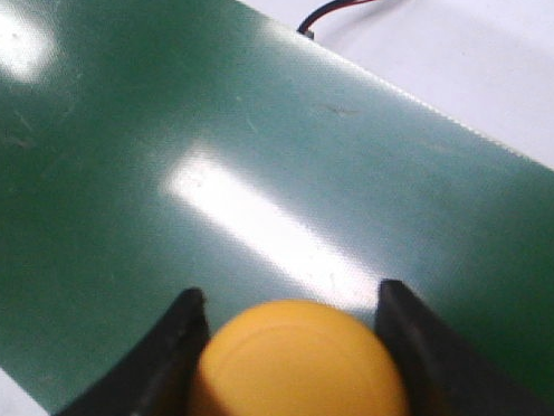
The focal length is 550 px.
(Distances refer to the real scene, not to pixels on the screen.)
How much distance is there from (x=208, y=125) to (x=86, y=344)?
0.08m

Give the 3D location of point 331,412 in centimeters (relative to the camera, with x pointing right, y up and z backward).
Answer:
(0.9, -3.3, -9.2)

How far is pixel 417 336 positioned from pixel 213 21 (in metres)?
0.14

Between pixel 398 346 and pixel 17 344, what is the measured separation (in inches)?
5.63

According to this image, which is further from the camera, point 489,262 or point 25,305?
point 25,305

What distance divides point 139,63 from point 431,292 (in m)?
0.13

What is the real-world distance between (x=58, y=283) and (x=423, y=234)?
0.12 m

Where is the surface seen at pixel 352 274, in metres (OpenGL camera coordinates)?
(0.023, -0.020, -0.168)

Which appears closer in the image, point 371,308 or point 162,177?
point 371,308

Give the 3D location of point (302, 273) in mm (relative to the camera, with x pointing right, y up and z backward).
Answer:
(8, -20, -171)

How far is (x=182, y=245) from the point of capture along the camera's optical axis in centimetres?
18.1

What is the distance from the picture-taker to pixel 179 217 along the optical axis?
0.600ft

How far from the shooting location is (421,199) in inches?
6.61

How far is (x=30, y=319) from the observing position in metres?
0.19

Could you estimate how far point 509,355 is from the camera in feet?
0.51

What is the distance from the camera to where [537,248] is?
0.16 metres

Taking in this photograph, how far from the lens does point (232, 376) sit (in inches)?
3.77

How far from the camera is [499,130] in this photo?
0.24 meters

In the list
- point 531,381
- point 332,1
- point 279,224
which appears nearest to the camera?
point 531,381

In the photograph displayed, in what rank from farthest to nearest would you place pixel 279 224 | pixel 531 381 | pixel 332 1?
pixel 332 1 > pixel 279 224 > pixel 531 381

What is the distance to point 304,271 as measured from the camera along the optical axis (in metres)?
0.17

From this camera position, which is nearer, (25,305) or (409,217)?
(409,217)

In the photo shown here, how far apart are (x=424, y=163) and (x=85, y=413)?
12.6 centimetres
